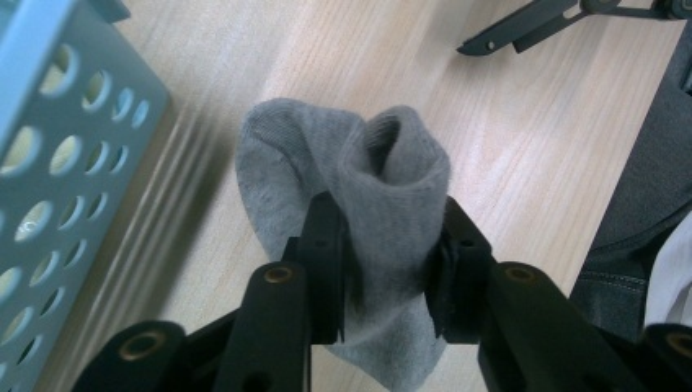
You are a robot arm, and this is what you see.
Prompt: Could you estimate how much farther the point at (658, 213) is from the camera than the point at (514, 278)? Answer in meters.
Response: approximately 0.209 m

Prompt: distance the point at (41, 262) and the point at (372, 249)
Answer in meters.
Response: approximately 0.082 m

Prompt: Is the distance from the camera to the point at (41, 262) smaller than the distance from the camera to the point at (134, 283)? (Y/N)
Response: Y

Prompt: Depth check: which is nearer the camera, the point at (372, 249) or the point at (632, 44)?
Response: the point at (372, 249)

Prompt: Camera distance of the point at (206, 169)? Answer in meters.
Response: approximately 0.130 m

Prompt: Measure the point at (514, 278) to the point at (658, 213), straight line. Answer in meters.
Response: approximately 0.300 m

